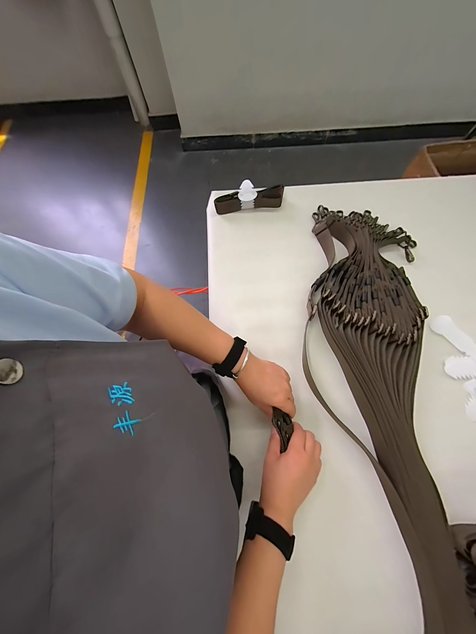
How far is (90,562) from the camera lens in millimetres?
127

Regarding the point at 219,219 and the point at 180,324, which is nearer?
the point at 180,324

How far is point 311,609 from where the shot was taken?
374 mm

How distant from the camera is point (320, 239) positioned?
597mm

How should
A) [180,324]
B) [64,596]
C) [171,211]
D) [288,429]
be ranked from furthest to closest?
1. [171,211]
2. [288,429]
3. [180,324]
4. [64,596]

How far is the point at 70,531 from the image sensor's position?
0.406ft

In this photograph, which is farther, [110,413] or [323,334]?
[323,334]

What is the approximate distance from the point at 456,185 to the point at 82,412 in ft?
3.13

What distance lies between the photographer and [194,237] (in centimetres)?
178.5

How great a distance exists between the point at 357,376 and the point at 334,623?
0.39m

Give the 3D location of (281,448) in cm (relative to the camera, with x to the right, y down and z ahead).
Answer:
(7.4, 22.3, 38.3)

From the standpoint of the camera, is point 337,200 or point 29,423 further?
point 337,200

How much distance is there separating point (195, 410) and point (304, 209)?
2.036 ft

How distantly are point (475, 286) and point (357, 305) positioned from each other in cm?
31.4

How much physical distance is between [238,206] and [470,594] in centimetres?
86.3

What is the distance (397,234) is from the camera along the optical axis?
57.3 centimetres

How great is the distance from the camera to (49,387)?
0.465 feet

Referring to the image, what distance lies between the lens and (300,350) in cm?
50.5

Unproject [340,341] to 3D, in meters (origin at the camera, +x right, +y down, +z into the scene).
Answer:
(0.228, 0.054, 0.502)

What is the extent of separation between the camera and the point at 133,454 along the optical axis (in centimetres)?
16.0

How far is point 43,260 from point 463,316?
0.77 metres

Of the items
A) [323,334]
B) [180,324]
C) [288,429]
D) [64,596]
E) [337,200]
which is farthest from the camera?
[337,200]

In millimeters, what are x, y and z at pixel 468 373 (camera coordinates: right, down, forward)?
(484, 120, 474)
